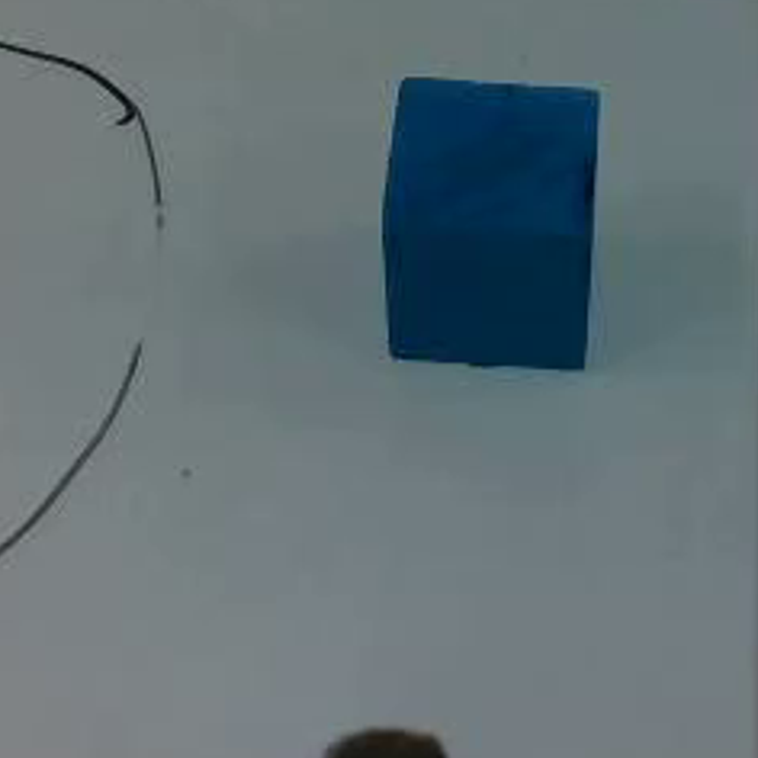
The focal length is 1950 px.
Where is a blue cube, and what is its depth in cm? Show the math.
Location: (493, 226)
Endpoints: (482, 363), (495, 84)
Size in pixels = √((495 − 482)² + (363 − 84)²) = 279 px
Physical size ≈ 6.8 cm
Distance from the camera = focal length × physical size / size in pixels = 1950 × 6.8 / 279 = 47.5 cm
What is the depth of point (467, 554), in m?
0.44
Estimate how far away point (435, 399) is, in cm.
47.2
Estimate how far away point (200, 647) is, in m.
0.43
